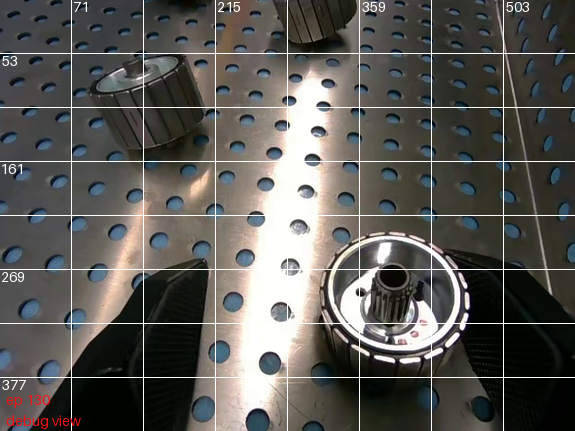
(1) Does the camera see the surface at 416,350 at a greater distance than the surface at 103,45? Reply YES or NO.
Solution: NO.
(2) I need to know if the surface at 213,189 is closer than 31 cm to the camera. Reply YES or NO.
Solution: YES.
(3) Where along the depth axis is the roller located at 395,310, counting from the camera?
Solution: 8.8 cm.
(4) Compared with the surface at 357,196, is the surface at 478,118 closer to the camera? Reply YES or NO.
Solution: NO.
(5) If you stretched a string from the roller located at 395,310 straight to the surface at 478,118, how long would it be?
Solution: 11.6 cm.
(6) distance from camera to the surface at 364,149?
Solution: 14.9 cm.
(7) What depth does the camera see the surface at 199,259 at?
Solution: 9.5 cm.
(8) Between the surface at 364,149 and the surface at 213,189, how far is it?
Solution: 6.4 cm.
